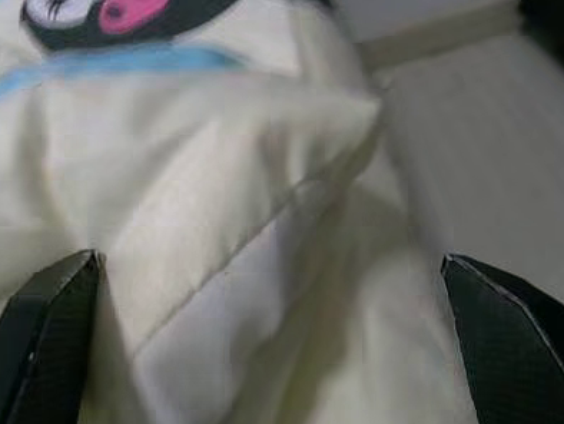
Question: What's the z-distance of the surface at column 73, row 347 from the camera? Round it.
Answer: 9 cm

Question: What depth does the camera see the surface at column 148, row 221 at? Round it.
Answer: 10 cm

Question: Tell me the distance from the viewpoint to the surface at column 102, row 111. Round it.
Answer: 12 cm

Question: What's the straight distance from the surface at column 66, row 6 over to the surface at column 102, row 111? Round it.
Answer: 22 cm

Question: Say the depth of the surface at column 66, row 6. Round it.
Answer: 30 cm

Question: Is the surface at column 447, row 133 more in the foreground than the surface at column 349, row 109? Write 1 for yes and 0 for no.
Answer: 0

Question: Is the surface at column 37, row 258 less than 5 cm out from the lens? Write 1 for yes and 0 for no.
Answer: 0

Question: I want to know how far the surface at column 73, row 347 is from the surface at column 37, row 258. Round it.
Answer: 3 cm

